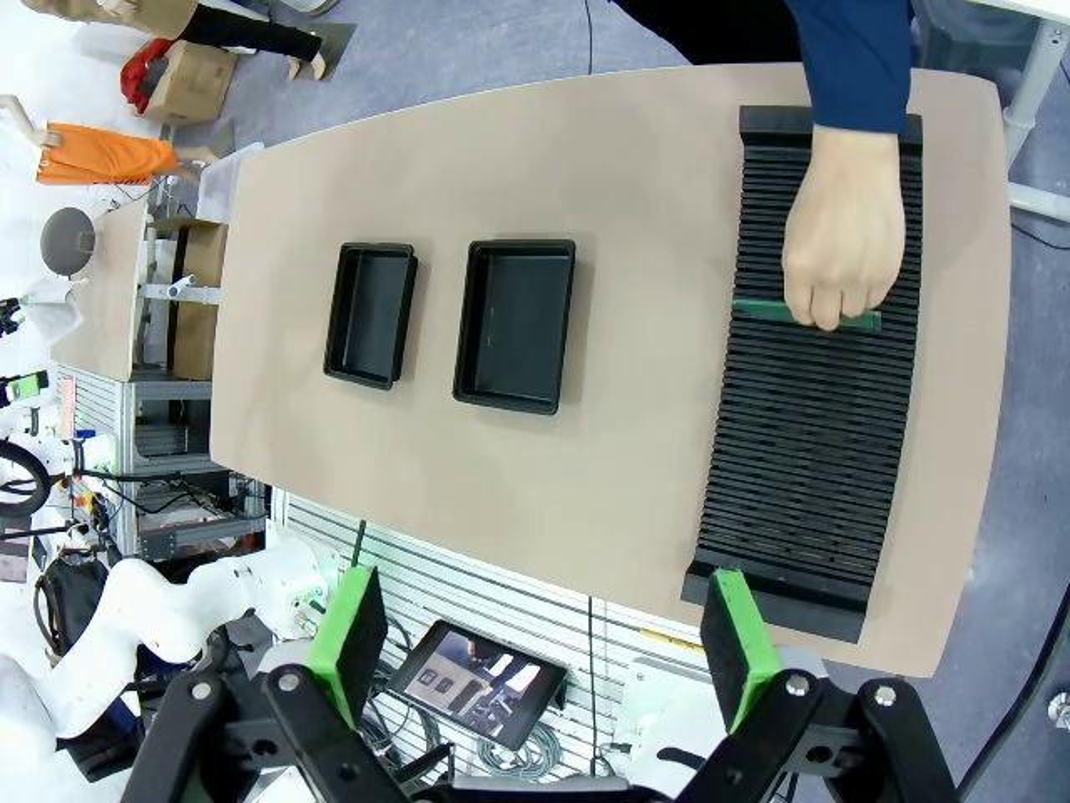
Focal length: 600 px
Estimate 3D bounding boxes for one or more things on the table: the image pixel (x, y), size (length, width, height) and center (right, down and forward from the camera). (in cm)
1. black plastic tray: [510, 353]; [18.8, 12.8, 2.2]; [-2.3, -8.7, 67.7] cm

